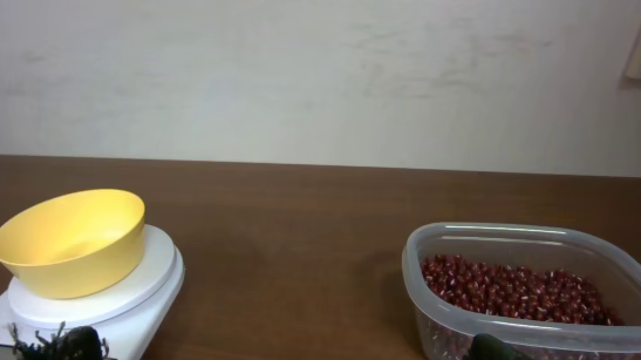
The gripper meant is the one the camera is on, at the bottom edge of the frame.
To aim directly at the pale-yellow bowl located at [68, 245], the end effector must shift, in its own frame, down.
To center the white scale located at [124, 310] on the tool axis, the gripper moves 13.2 cm to the left and 12.9 cm down.
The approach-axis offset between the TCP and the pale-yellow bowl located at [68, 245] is 24.3 cm.
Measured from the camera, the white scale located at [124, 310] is 30.6 cm away.
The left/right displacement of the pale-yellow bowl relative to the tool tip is 21.2 cm to the left.
